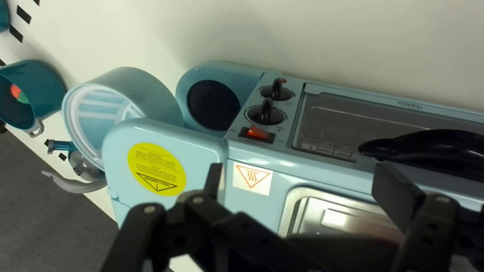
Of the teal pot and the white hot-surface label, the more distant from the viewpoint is the teal pot.
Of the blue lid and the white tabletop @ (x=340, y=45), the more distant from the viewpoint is the white tabletop.
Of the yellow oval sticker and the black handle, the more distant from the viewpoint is the yellow oval sticker.
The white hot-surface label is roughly 3.5 cm across.
